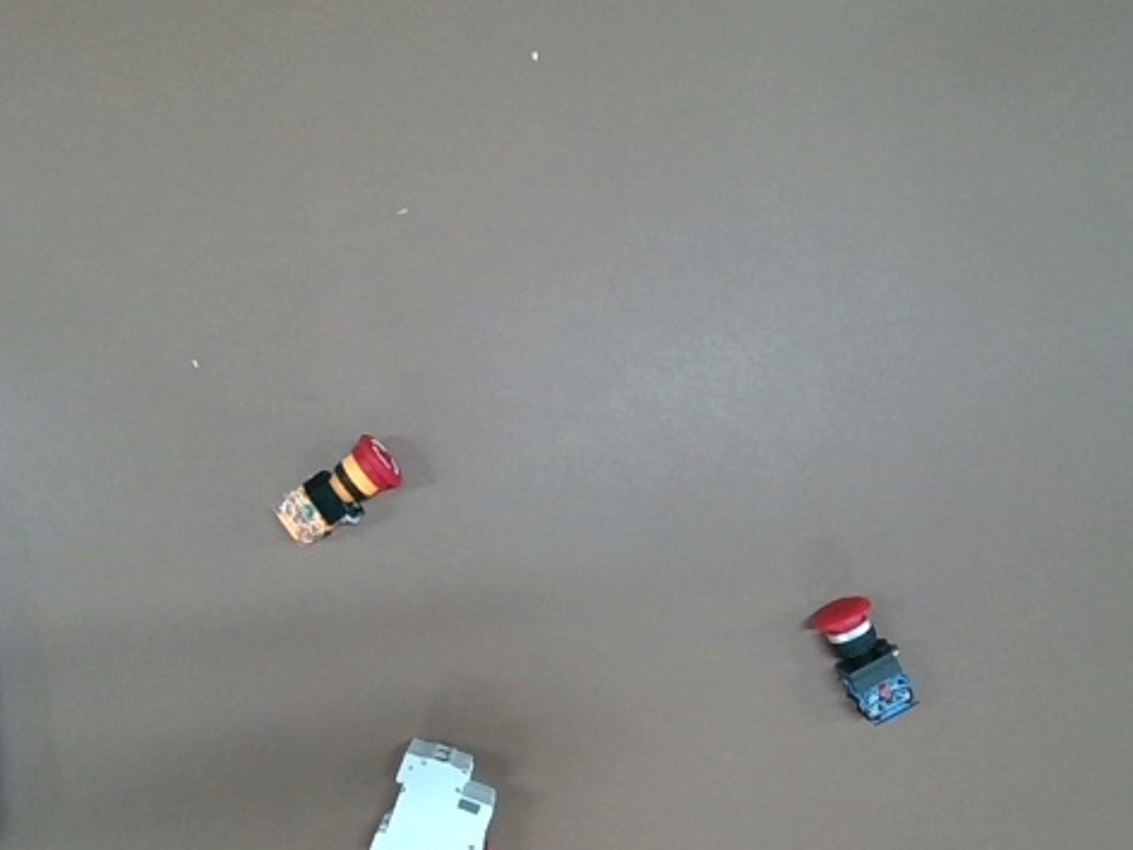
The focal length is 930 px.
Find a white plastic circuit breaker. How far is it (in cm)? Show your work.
Position in the image: (440, 812)
Endpoints: (398, 798), (486, 831)
Span in pixels = √((486 − 398)² + (831 − 798)²) = 94 px
Actual span ≈ 6.0 cm
Distance = focal length × actual span ÷ span in pixels = 930 × 6.0 ÷ 94 = 59.4 cm
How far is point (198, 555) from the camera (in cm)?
61.5
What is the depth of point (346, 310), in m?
0.599
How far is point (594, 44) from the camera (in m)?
0.581
